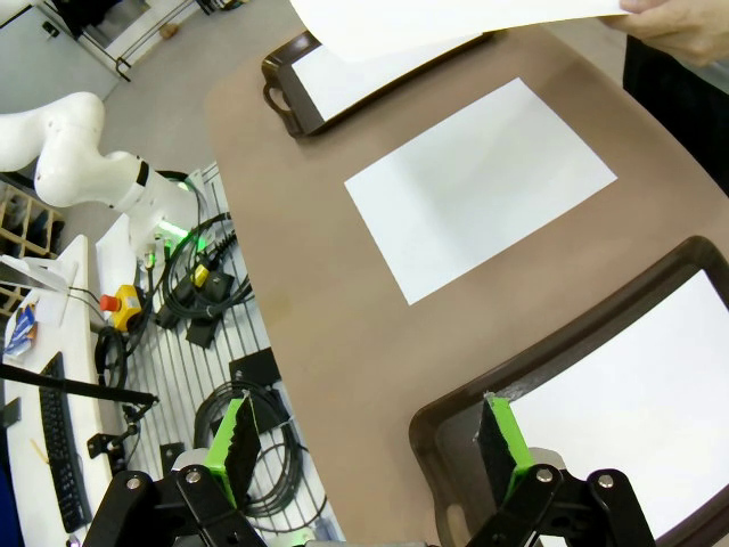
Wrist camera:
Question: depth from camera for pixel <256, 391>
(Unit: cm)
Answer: 65.0 cm

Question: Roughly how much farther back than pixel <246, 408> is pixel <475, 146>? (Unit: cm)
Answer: 37.3 cm

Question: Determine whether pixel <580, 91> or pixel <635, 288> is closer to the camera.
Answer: pixel <635, 288>

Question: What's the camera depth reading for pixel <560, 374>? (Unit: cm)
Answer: 37.5 cm

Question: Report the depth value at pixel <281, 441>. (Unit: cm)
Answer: 62.4 cm

